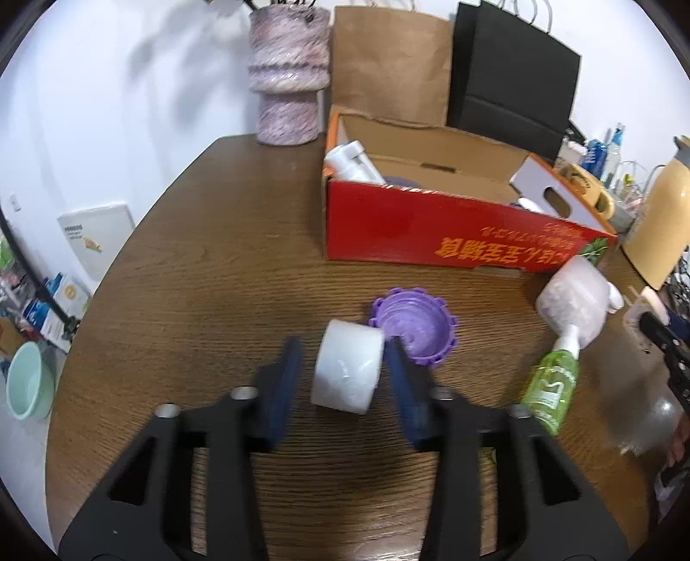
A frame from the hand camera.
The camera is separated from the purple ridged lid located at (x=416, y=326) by 5.9 in.
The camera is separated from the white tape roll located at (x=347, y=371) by 4.0 in.
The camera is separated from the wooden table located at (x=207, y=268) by 7.6 in.
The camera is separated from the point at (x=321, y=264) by 8.0 in.
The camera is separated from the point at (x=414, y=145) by 13.4 in.
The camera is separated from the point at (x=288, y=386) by 3.3 in.
